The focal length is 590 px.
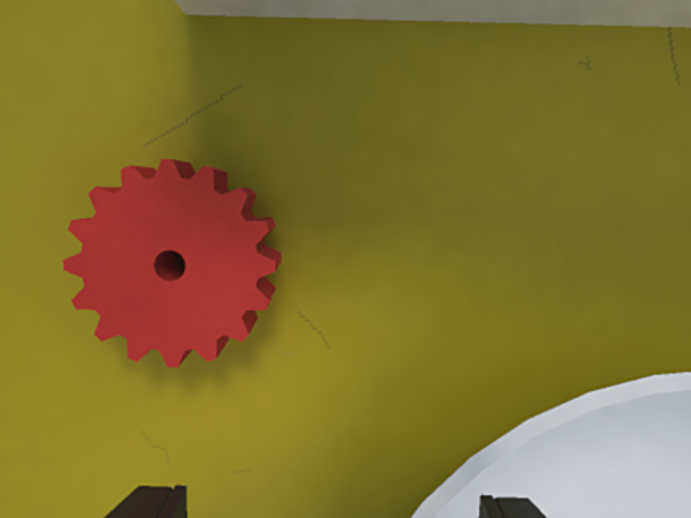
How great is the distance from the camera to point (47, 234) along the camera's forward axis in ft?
0.377

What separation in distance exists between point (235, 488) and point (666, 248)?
0.101 m

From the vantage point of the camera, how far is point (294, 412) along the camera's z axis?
121mm

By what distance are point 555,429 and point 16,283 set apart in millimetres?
105

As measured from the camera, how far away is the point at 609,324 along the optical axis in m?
0.121

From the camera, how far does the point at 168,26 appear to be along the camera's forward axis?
4.37 inches

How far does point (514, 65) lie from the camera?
114 mm

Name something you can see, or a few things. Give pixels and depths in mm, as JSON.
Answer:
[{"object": "gear", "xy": [150, 275], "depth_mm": 103}]

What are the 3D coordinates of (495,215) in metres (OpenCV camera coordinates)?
(0.030, -0.009, 0.117)

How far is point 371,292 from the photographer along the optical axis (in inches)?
4.66

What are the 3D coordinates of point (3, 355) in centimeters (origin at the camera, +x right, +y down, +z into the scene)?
(-6.8, 1.9, 11.8)

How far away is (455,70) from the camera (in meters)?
0.114

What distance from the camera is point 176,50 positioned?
0.112m

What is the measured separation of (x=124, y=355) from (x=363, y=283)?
50 mm

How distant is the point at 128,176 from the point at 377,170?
0.046 m
